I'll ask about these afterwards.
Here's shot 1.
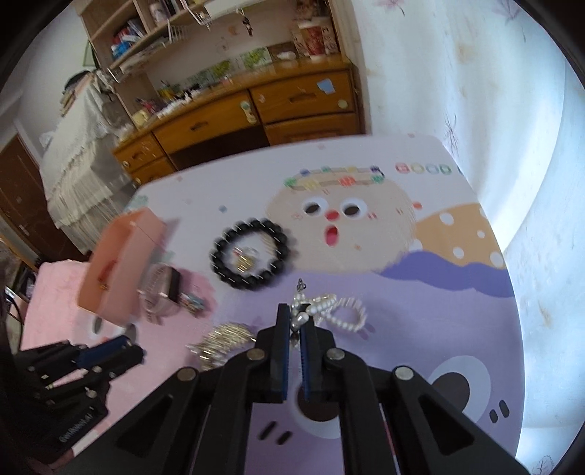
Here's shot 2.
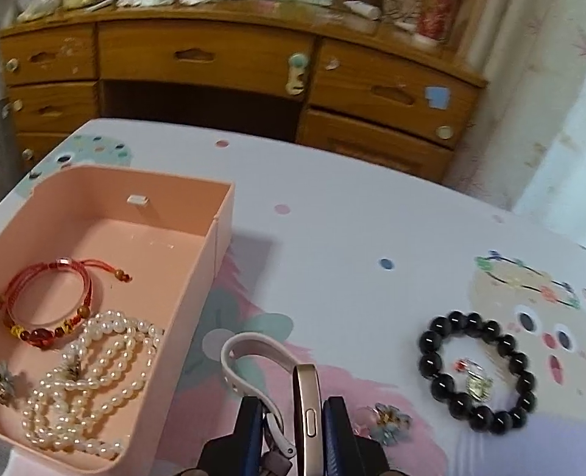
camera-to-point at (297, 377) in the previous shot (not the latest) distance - 157 millimeters
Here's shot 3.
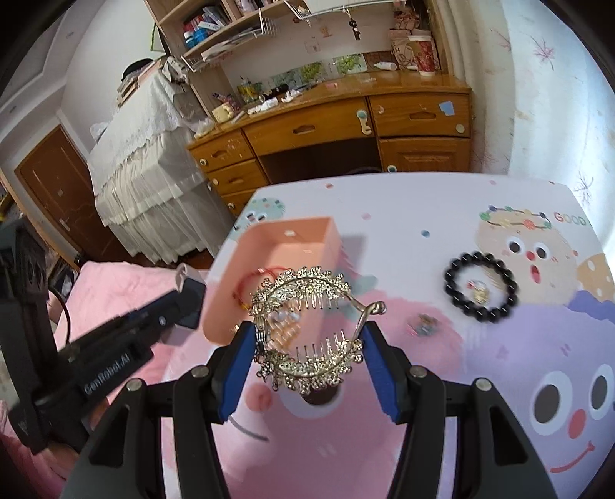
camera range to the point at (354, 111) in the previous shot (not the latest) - 755 millimeters
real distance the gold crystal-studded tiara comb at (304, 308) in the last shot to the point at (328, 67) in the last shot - 1297 millimeters
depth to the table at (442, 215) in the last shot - 284 millimeters
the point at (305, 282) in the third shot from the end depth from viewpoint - 204 millimeters
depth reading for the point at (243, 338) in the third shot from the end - 184 millimeters
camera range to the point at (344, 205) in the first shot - 245 millimeters
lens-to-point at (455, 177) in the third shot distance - 318 millimeters
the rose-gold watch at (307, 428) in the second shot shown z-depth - 99 millimeters
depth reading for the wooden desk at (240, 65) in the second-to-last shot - 722 millimeters
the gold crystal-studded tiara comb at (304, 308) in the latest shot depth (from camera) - 136 millimeters
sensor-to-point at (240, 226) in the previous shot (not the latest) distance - 274 millimeters
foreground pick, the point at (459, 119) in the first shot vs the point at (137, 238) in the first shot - the point at (459, 119) in the first shot
